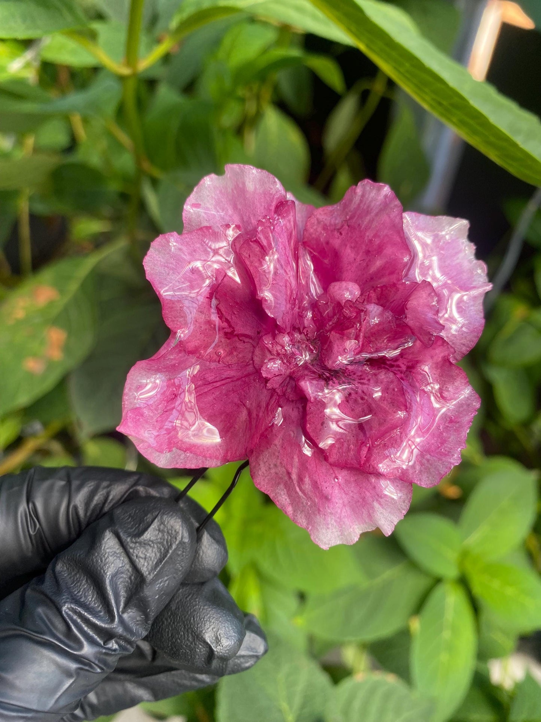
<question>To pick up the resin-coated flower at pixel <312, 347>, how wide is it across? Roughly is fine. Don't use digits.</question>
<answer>Seven centimetres</answer>
